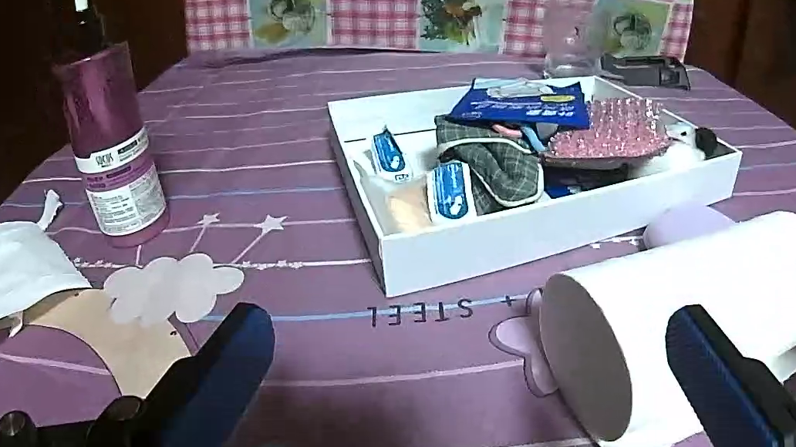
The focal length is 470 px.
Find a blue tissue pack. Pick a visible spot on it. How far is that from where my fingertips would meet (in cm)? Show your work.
Where the fingertips would meet: at (467, 293), depth ≈ 13.1 cm
Blue tissue pack: at (497, 103), depth ≈ 34.8 cm
Ahead = object depth - fingertip depth = 34.8 - 13.1 = 21.7 cm
Right of the fingertips ≈ 2.2 cm
Down from the fingertips ≈ -8.4 cm
Straight-line distance = √(ahead² + right² + down²) = √(21.7² + 2.2² + (-8.4)²) = 23.4 cm
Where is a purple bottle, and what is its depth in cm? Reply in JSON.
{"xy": [108, 131], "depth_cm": 22.6}
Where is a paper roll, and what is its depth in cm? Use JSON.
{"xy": [767, 277], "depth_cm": 16.4}
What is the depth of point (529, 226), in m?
0.249
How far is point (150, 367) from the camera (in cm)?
17.7
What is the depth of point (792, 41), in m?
0.669
